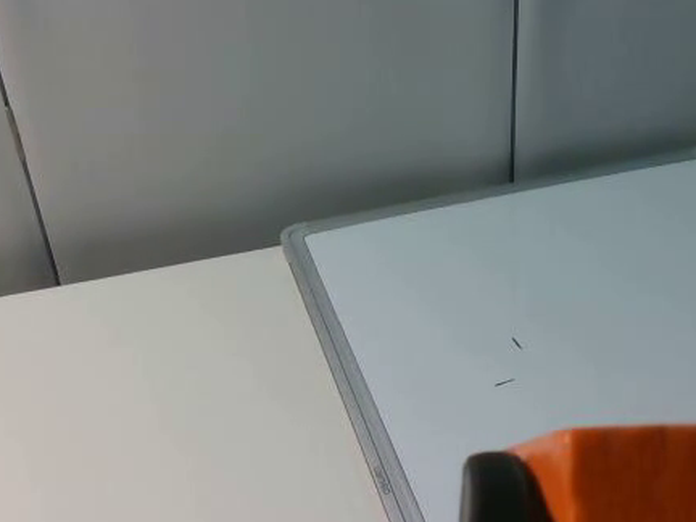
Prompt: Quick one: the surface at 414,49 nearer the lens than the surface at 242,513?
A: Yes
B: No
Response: B

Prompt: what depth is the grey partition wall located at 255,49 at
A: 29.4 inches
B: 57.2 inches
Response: A

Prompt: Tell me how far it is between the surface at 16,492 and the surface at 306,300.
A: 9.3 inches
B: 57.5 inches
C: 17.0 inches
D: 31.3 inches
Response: A

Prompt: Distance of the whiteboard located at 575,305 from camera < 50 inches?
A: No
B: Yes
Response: B

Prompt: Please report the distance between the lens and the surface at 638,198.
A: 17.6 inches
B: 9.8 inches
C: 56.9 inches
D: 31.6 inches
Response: D

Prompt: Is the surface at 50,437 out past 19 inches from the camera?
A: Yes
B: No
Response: A

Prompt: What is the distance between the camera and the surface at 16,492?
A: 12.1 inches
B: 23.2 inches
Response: B

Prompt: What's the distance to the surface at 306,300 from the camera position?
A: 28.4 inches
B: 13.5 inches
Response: A

